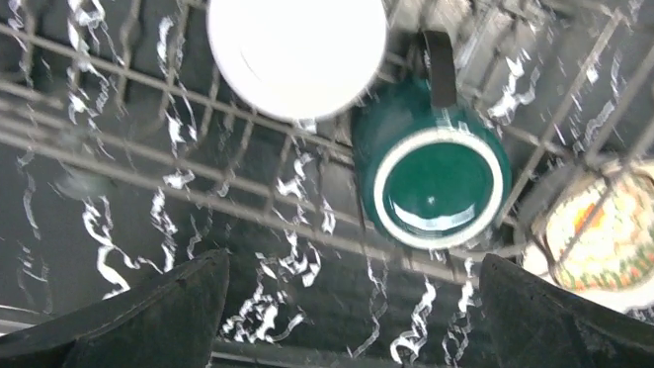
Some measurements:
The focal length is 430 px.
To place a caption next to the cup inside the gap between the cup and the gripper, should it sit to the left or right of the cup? left
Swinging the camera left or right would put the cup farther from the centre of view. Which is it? left
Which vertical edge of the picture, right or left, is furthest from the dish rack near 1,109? right
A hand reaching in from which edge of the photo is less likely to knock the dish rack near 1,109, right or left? right
